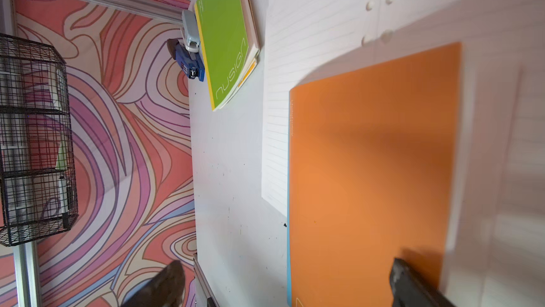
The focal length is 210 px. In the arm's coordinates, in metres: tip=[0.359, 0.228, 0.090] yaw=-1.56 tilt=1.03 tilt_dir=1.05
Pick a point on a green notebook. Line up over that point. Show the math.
Green notebook: pixel (226, 22)
Going straight down, the gripper lands at: (386, 234)
Offset right in the picture ≈ -0.242 m
Offset up in the picture ≈ 0.224 m
Picture right, in the arm's axes = (cos(yaw), sin(yaw)) = (cos(-1.56), sin(-1.56)) = (0.011, -1.000)
Picture up, in the arm's axes = (-sin(yaw), cos(yaw)) = (1.000, 0.011)
Move = offset right * picture right + offset up * picture up = -0.242 * (0.011, -1.000) + 0.224 * (1.000, 0.011) = (0.221, 0.244) m
New position = tip + move = (0.359, 0.228) + (0.221, 0.244) = (0.580, 0.472) m
Distance to move = sqrt(0.221^2 + 0.244^2) = 0.329 m
Lined up before the move (within 0.02 m)? 0.329 >= 0.02, so no
